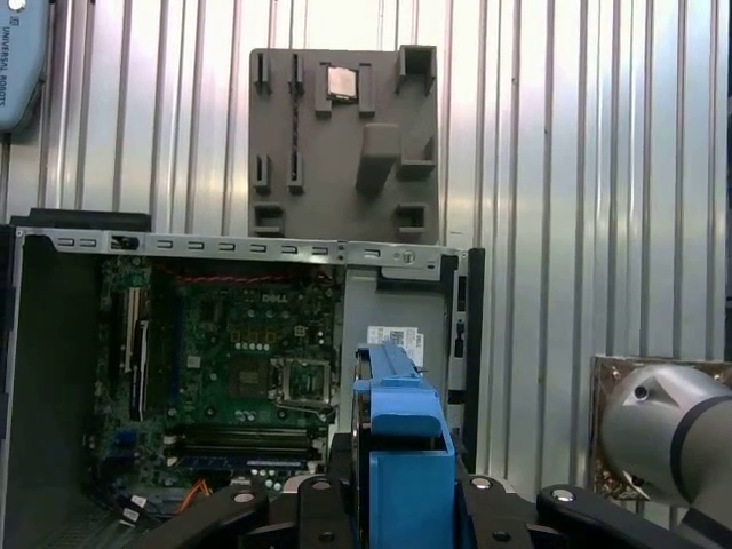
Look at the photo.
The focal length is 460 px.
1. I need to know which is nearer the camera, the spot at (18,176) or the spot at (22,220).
The spot at (22,220).
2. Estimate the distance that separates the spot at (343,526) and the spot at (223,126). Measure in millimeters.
486 mm.
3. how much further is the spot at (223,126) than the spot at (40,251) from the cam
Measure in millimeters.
156 mm.
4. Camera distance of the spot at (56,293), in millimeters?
377 mm.
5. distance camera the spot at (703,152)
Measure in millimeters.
527 mm.
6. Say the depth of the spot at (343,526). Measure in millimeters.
95 mm.
